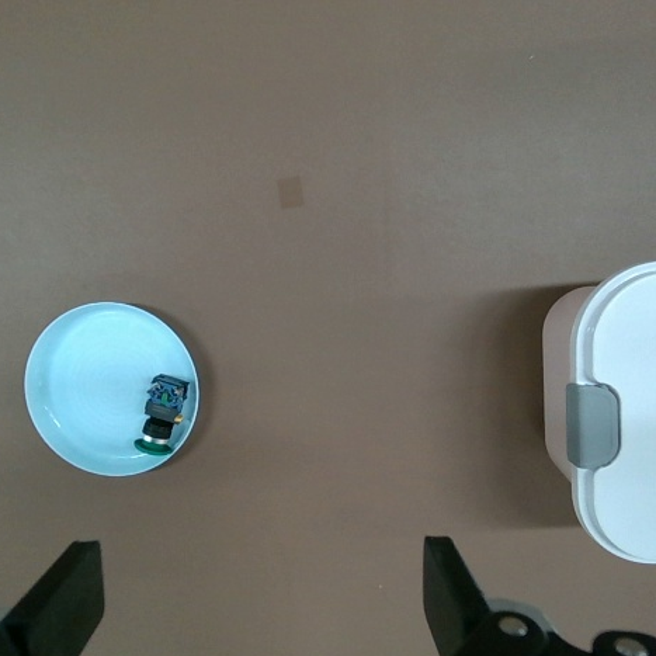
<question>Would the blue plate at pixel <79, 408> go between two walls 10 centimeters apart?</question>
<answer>no</answer>
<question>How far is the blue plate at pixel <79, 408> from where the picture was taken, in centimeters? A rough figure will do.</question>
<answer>59 centimeters</answer>
